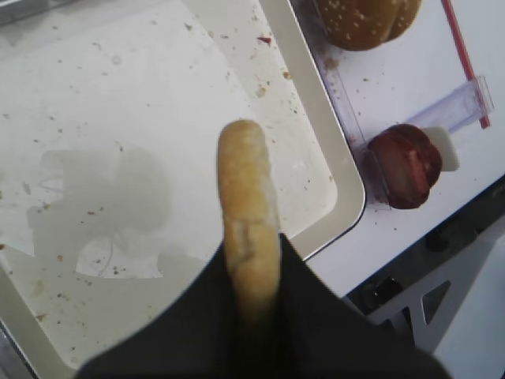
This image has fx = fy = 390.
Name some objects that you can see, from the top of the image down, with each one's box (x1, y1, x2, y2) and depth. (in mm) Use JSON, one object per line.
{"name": "white tray", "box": [0, 0, 365, 379], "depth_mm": 254}
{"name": "red straw", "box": [442, 0, 491, 129], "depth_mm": 380}
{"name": "sesame bun", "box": [316, 0, 421, 51], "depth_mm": 258}
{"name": "clear plastic container", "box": [354, 76, 494, 209], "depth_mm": 384}
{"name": "dark red food item", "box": [368, 124, 442, 209], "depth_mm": 274}

